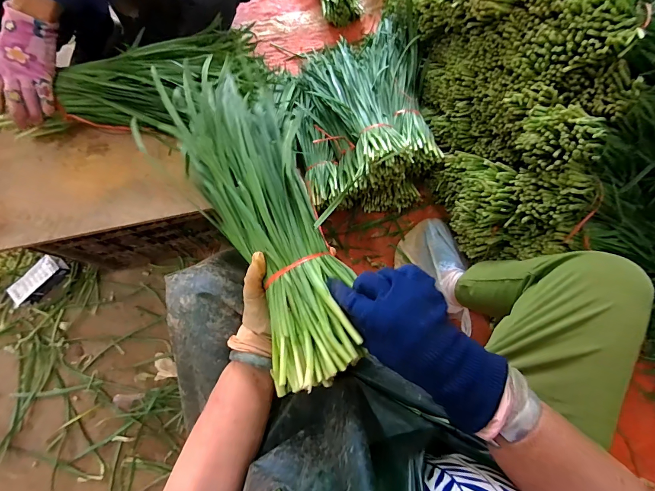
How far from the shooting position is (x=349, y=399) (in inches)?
13.57

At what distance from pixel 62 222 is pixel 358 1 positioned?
0.983 metres

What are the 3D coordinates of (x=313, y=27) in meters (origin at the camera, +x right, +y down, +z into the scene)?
(-0.043, -0.690, 1.043)

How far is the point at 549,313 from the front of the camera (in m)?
0.429

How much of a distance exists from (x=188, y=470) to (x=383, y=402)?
0.694ft

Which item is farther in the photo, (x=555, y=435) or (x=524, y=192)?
(x=524, y=192)

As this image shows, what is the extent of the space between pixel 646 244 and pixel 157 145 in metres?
0.990

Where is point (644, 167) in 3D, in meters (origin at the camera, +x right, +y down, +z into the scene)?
(0.653, -0.160, 0.681)

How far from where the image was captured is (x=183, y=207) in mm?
594

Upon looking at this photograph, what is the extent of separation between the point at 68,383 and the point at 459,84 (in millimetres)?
1158

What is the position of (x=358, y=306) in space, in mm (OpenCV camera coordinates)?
(28, 55, 297)

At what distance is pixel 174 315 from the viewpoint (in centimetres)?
40.6

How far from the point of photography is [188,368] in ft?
1.334

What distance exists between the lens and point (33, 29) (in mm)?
534

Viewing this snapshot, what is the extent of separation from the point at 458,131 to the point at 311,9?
67.3 centimetres

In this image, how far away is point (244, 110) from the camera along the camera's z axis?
0.419 meters

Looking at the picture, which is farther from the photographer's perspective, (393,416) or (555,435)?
(393,416)

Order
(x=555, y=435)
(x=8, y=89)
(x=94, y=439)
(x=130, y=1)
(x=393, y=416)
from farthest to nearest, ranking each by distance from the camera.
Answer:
1. (x=130, y=1)
2. (x=94, y=439)
3. (x=8, y=89)
4. (x=393, y=416)
5. (x=555, y=435)

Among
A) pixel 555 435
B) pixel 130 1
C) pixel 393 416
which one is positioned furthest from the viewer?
pixel 130 1

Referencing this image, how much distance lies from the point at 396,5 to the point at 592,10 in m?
0.493

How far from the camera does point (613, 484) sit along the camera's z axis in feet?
0.805

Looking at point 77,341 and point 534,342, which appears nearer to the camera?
point 534,342

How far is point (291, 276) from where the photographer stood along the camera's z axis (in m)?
0.344
